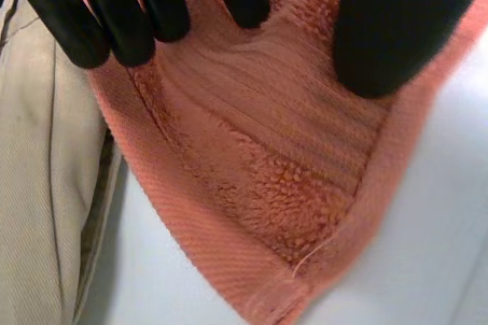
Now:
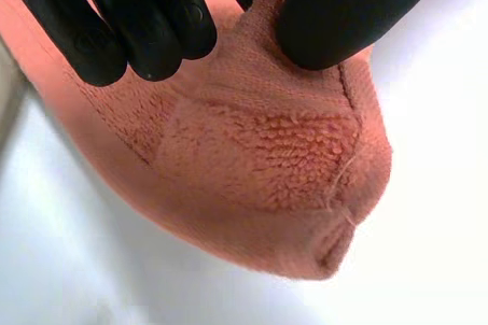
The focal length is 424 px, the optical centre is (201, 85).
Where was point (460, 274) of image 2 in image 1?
out of view
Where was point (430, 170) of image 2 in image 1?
out of view
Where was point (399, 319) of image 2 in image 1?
out of view
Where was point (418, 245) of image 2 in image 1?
out of view
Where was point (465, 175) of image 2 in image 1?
out of view
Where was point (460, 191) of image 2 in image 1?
out of view
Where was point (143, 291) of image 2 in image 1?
out of view
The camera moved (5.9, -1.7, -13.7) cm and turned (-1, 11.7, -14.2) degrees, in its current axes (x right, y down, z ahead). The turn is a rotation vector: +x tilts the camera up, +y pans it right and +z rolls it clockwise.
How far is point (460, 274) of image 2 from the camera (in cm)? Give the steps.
Match in image 1: out of view, so can't triangulate
Estimated depth ≈ 18.8 cm
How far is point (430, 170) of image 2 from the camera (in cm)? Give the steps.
Match in image 1: out of view, so can't triangulate
Estimated depth ≈ 21.3 cm
